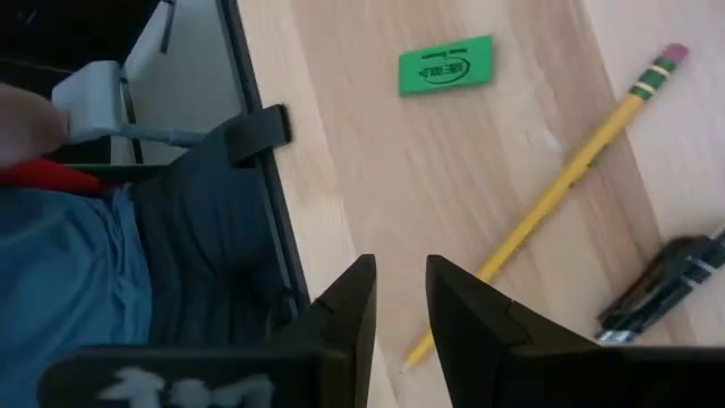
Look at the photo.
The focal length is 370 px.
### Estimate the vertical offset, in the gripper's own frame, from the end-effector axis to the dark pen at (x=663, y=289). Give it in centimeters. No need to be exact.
2 cm down.

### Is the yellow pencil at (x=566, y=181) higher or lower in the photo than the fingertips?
Higher.

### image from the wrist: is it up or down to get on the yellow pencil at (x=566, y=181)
Up.

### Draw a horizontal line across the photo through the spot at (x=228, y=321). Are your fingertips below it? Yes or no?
No.

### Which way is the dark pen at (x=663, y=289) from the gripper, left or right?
Right.

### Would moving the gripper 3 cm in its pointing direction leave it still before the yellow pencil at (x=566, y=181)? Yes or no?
Yes.

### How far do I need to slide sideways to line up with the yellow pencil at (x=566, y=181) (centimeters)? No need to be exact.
7 cm to the right.

